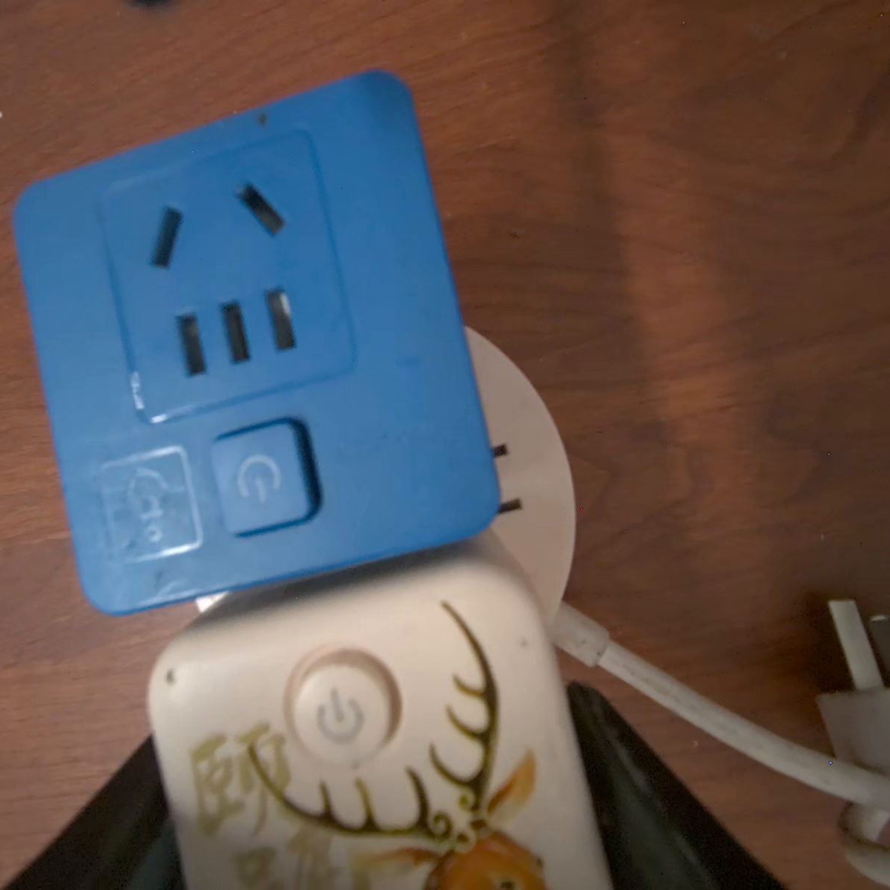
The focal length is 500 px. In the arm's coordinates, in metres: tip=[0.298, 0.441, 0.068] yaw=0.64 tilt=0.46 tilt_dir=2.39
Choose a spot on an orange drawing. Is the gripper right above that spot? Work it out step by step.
Orange drawing: pixel (474, 857)
Where the gripper would land: (402, 724)
Gap right in the picture: about 0.011 m
Gap up in the picture: about 0.005 m (measured parallel to the ground, though from here the point appears below the landing spot)
Picture right, in the arm's axes = (cos(yaw), sin(yaw)) = (cos(0.64), sin(0.64)) = (0.802, 0.597)
Picture up, in the arm's axes = (-sin(yaw), cos(yaw)) = (-0.597, 0.802)
Move = gap right * picture right + gap up * picture up = 0.011 * (0.802, 0.597) + 0.005 * (-0.597, 0.802) = (0.006, 0.011) m
New position = tip + move = (0.298, 0.441) + (0.006, 0.011) = (0.304, 0.452) m
Length of the move = sqrt(0.006^2 + 0.011^2) = 0.013 m
Lined up (within 0.02 m)? 0.013 < 0.02, so yes
